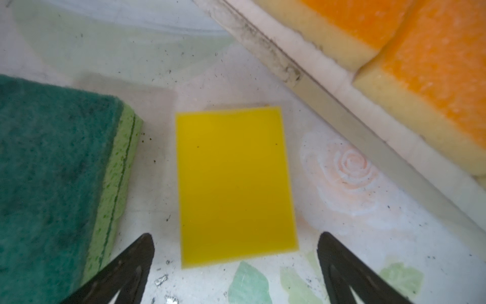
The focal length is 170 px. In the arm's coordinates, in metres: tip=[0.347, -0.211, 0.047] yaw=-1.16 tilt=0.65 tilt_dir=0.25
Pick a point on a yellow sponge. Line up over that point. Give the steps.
Yellow sponge: pixel (234, 184)
Where the gripper would land: (234, 241)
Gap right in the image ≈ -0.001 m
Gap up in the image ≈ 0.031 m
Image right, in the arm's axes = (cos(yaw), sin(yaw)) = (cos(-1.16), sin(-1.16)) = (0.399, -0.917)
Image up, in the arm's axes = (-sin(yaw), cos(yaw)) = (0.917, 0.399)
Move = gap right · image right + gap up · image up = -0.001 · (0.399, -0.917) + 0.031 · (0.917, 0.399) = (0.028, 0.013) m
New position = tip + move = (0.347, -0.211) + (0.028, 0.013) = (0.375, -0.198) m
Length of the move = √(0.028² + 0.013²) = 0.031 m
Lined up before the move (within 0.02 m)? 0.031 ≥ 0.02, so no
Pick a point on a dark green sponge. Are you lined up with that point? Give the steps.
Dark green sponge: pixel (52, 171)
Where the gripper would land: (234, 241)
Gap right in the image ≈ -0.092 m
Gap up in the image ≈ 0.038 m
Image right, in the arm's axes = (cos(yaw), sin(yaw)) = (cos(-1.16), sin(-1.16)) = (0.399, -0.917)
Image up, in the arm's axes = (-sin(yaw), cos(yaw)) = (0.917, 0.399)
Move = gap right · image right + gap up · image up = -0.092 · (0.399, -0.917) + 0.038 · (0.917, 0.399) = (-0.002, 0.100) m
New position = tip + move = (0.347, -0.211) + (-0.002, 0.100) = (0.345, -0.111) m
Length of the move = √((-0.002)² + 0.100²) = 0.100 m
Lined up (within 0.02 m)? 0.100 ≥ 0.02, so no
